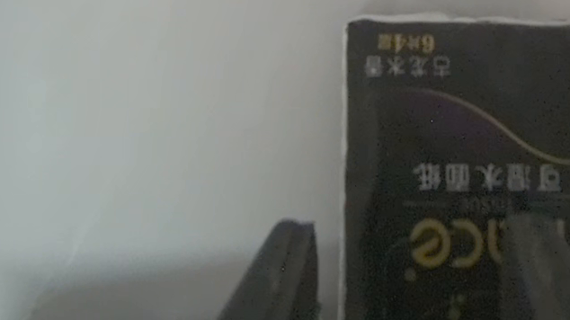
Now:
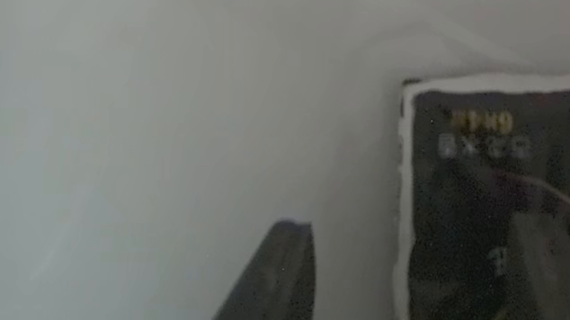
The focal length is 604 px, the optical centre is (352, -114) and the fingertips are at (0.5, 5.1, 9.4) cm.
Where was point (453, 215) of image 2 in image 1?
[378, 126]
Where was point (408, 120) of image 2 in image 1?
[344, 47]
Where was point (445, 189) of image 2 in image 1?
[372, 104]
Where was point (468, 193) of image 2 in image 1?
[393, 108]
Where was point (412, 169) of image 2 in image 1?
[347, 91]
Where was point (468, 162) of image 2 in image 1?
[394, 81]
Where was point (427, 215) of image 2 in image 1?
[357, 128]
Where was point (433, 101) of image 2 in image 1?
[364, 28]
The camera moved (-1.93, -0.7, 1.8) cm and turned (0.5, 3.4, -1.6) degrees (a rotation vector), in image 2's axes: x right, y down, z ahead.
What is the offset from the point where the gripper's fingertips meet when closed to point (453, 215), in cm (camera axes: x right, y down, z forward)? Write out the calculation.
Match in image 1: (378, 126)
Lens distortion: small
Without the rotation = (378, 126) rotated by (-0.5, -3.4, 1.6) degrees = (335, 132)
Disparity in x = 335 - 453 = -118 px
Pixels from centre = 335 - 352 = -17 px
Depth = (focal length · move right - pixels from centre · move ahead) / disparity = (604 · (-1.93) - (-17) · 1.8) / (-118) = (-1165.72 - (-30.6)) / (-118) = -1135.12 / (-118) = 9.6 cm
Right of the camera ≈ 1.6 cm
Down from the camera ≈ 4.9 cm
Offset = (right, down, depth) - fingertips = (1.6, 4.9, 9.6) - (0.5, 5.1, 9.4) = (1.1, -0.2, 0.2) cm
Between the fingers? yes
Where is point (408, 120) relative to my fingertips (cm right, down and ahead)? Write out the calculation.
Match in image 1: (344, 47)
Lens distortion: small
Without the rotation = (344, 47) rotated by (-0.5, -3.4, 1.6) degrees = (303, 52)
Disparity in x = 303 - 408 = -105 px
Pixels from centre = 303 - 352 = -49 px
Depth = (focal length · move right - pixels from centre · move ahead) / disparity = (604 · (-1.93) - (-49) · 1.8) / (-105) = (-1165.72 - (-88.2)) / (-105) = -1077.52 / (-105) = 10.3 cm
Right of the camera ≈ 0.9 cm
Down from the camera ≈ 3.7 cm
Offset = (right, down, depth) - fingertips = (0.9, 3.7, 10.3) - (0.5, 5.1, 9.4) = (0.4, -1.4, 0.9) cm
Between the fingers? maybe
